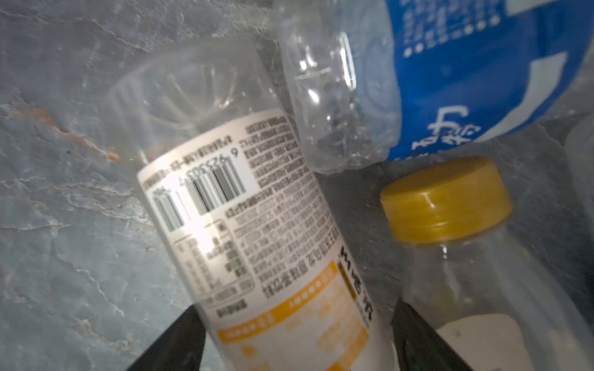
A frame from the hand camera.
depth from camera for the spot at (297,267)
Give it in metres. Around 0.072 m.
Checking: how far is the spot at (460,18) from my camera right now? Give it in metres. Around 0.054 m.
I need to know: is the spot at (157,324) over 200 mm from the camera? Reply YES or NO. NO.
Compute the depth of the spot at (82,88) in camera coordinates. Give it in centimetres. Around 12.6 cm.
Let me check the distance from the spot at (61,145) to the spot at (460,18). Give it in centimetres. Around 17.8 cm.
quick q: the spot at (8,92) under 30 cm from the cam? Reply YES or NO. YES.
